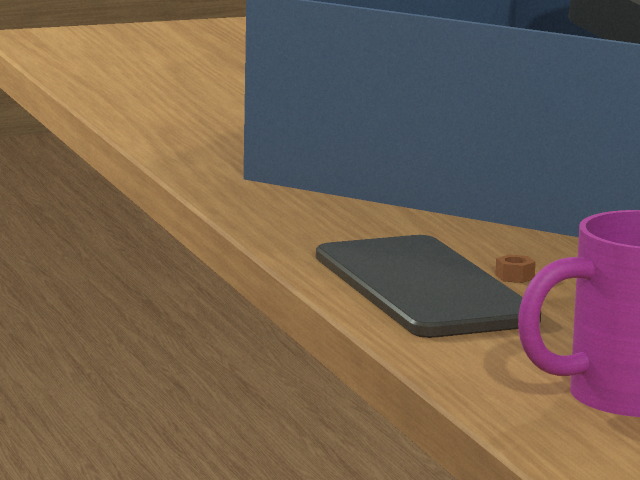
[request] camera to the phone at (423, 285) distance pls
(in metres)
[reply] 1.35 metres
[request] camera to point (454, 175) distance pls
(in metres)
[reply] 1.51 metres
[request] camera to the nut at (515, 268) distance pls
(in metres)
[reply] 1.39 metres
